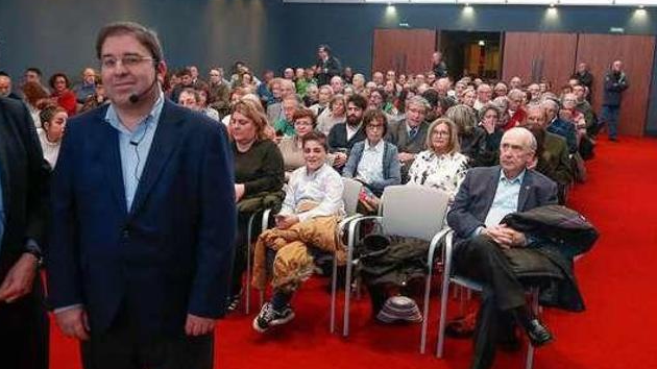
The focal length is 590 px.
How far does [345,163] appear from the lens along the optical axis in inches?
185

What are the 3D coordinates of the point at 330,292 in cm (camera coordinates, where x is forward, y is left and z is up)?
(404, -1, -74)

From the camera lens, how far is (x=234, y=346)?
10.6ft

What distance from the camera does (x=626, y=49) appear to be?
13.0 meters

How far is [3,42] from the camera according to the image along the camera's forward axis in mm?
8749

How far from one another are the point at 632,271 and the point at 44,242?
4308mm

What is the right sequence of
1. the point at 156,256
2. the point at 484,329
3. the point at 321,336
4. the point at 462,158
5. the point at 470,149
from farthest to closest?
the point at 470,149, the point at 462,158, the point at 321,336, the point at 484,329, the point at 156,256

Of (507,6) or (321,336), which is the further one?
(507,6)

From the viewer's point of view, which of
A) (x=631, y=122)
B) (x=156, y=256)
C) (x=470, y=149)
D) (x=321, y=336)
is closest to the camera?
(x=156, y=256)

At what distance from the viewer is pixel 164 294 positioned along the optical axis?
158cm

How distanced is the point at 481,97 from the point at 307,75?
187 inches

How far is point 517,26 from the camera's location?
13730 mm

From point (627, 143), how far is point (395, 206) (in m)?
10.3

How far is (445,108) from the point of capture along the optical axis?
22.6 feet

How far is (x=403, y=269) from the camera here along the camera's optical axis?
3.27 m

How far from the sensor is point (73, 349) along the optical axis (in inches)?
124

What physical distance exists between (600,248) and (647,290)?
38.5 inches

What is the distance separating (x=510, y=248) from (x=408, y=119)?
8.81 feet

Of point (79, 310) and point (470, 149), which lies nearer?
point (79, 310)

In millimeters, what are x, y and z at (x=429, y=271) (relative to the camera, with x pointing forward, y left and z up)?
(3223, -551, -476)

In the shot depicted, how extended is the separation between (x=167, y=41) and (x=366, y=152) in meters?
8.46

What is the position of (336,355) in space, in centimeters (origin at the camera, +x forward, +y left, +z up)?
(316, -4, -91)
